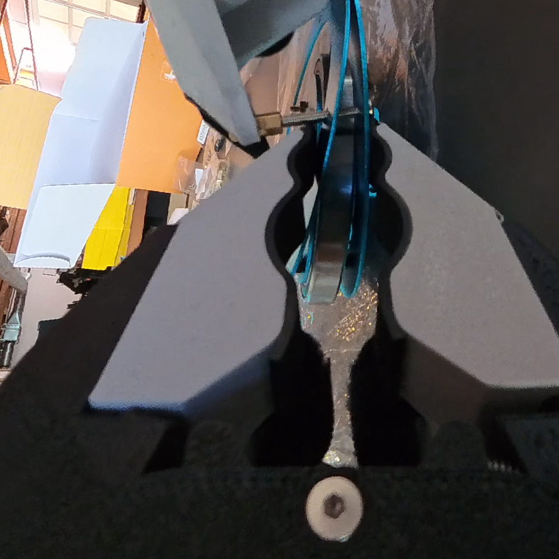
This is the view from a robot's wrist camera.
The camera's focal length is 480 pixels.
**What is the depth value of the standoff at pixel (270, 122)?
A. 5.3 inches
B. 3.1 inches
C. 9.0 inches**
A

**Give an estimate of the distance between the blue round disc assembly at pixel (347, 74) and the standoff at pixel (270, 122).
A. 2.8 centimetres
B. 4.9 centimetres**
A

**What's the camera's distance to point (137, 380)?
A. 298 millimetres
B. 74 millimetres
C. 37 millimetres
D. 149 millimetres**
B

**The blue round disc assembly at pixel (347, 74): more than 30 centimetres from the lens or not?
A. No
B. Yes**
A

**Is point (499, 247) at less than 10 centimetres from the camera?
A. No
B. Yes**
B

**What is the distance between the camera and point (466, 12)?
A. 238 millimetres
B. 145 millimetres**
B

